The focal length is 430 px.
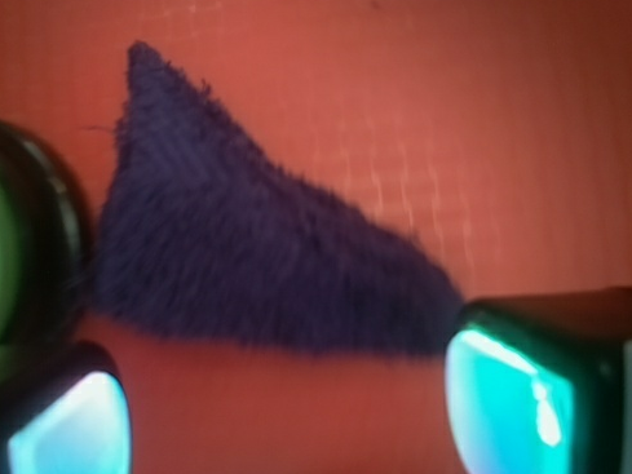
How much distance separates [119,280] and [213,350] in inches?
1.37

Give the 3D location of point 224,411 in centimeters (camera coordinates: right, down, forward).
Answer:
(-2.7, 5.2, 12.7)

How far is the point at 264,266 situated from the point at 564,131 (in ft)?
0.32

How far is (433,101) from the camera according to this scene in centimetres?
12.6

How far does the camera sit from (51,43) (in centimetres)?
12.3

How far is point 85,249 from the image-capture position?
4.81 inches

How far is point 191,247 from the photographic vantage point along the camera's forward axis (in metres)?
0.12

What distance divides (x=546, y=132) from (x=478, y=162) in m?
0.02

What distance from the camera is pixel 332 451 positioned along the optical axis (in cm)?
12.8

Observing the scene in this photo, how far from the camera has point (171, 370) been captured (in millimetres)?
126

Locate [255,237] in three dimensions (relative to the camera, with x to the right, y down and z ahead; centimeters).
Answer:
(-1.7, 0.0, 12.3)

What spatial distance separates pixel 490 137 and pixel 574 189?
30 millimetres

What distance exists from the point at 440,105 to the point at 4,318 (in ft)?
0.43

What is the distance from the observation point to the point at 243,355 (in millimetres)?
126

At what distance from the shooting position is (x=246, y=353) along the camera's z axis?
12.6 centimetres

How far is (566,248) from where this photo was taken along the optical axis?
12.8 centimetres

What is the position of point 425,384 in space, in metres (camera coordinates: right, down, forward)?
(0.032, 0.043, 0.128)

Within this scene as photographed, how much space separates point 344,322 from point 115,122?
0.09 meters
